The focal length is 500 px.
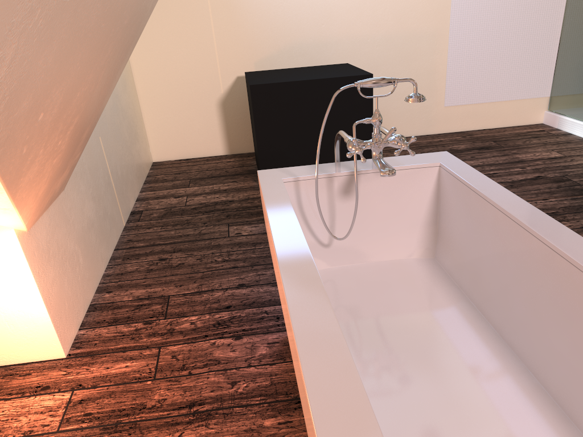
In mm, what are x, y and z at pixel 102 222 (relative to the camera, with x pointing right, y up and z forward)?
(-1077, 91, 2880)

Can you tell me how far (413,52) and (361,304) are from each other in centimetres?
355

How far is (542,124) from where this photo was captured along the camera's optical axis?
16.5ft

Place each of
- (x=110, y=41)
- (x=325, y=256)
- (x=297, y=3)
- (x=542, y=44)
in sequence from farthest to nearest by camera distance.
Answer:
(x=542, y=44)
(x=297, y=3)
(x=325, y=256)
(x=110, y=41)

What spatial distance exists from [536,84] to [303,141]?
2.68 meters

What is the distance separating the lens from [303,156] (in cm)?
377

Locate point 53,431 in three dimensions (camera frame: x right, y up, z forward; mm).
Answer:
(-826, -668, 1750)

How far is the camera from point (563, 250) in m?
1.26

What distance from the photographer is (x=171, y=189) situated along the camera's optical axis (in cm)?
400

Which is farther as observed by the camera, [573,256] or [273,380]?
[273,380]

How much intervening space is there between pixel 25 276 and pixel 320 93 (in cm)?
238

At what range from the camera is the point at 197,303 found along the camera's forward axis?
2416 mm

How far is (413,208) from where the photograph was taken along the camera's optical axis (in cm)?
202

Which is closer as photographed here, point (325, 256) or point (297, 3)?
point (325, 256)

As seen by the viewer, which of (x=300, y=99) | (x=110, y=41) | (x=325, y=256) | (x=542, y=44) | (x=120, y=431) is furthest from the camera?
(x=542, y=44)

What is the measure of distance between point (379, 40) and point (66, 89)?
3.83 meters

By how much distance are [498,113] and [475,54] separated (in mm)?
646

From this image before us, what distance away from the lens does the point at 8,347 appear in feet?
6.71

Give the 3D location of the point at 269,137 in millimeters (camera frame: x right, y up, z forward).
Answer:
(-160, 734, 3676)

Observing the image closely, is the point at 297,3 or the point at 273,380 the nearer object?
the point at 273,380

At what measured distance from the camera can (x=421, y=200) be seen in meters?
2.02

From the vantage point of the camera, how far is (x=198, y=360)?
2032 millimetres

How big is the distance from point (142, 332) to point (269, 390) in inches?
28.0
